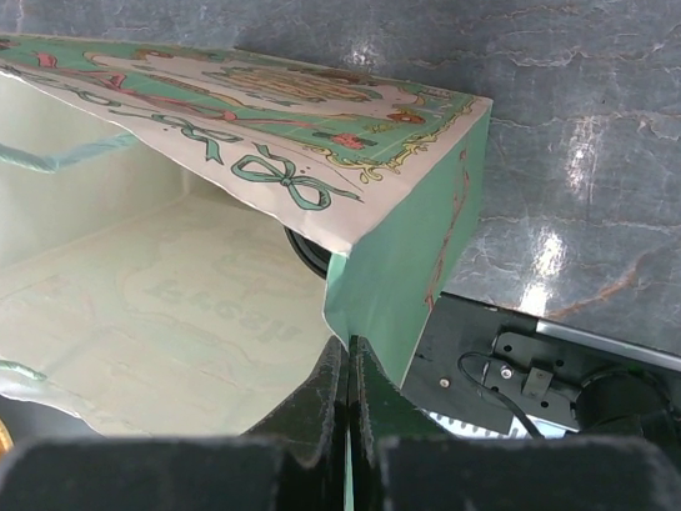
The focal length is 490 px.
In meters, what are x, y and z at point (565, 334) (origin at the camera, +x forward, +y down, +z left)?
(0.370, 0.061, -0.175)

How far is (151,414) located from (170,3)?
340mm

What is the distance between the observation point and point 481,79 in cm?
33.7

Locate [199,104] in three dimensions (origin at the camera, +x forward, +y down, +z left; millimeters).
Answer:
(188, -57, 53)

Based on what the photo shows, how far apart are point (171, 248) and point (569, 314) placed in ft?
0.946

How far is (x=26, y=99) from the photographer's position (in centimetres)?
23.2

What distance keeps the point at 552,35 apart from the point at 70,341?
329 millimetres

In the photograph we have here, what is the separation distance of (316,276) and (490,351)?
179 mm

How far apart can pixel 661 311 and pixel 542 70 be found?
19.0cm

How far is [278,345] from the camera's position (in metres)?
0.240

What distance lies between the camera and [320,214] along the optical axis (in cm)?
12.5

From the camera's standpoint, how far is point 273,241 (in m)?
0.328

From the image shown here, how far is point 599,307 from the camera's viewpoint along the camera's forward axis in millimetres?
355

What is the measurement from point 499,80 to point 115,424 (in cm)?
30.6

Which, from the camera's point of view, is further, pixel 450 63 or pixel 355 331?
pixel 450 63

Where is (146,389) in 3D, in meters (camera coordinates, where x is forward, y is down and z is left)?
(0.208, 0.057, 0.082)

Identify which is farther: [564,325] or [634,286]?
[564,325]

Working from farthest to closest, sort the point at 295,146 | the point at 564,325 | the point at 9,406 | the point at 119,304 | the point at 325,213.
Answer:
the point at 9,406
the point at 564,325
the point at 119,304
the point at 295,146
the point at 325,213

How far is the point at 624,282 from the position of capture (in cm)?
34.4

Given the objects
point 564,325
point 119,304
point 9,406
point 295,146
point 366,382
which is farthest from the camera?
point 9,406

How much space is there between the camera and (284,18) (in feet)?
1.222

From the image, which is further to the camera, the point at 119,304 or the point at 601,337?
the point at 601,337

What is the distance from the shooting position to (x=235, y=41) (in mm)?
391
